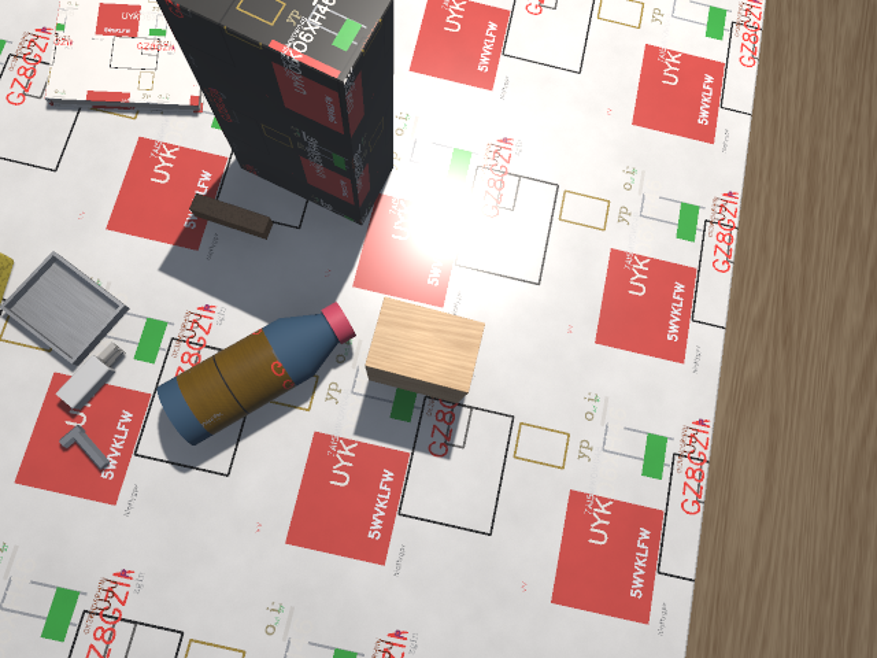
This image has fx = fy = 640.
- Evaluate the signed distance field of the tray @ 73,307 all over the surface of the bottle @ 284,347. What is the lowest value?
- ~7 centimeters
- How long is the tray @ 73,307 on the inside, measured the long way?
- ~7 centimeters
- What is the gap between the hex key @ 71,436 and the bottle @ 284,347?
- ~6 centimeters
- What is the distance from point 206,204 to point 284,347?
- ~14 centimeters
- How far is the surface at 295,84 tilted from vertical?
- ~0 degrees
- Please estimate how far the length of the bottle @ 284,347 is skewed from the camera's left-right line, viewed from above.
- ~32 degrees
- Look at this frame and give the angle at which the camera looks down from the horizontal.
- ~77 degrees
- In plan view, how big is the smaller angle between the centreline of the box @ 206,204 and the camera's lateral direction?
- ~18 degrees
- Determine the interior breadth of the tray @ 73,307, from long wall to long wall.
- ~5 centimeters
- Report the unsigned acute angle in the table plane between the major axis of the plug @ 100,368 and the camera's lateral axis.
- ~52 degrees
